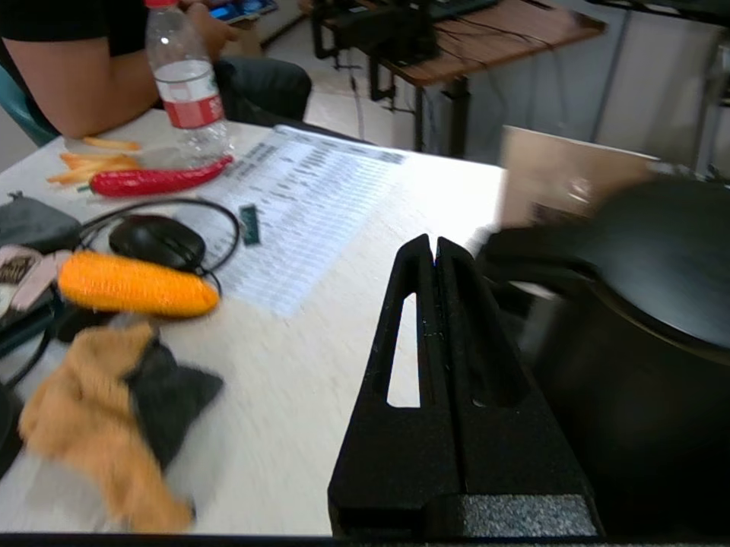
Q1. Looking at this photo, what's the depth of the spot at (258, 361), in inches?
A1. I'd say 17 in.

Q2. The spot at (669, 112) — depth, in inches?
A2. Around 63 in.

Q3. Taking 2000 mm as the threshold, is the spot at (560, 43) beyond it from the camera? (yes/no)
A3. no

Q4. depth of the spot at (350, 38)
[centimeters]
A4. The spot at (350, 38) sits about 93 cm away.

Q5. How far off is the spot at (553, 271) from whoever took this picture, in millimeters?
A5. About 227 mm.

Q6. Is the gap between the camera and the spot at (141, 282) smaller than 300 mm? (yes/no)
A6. no

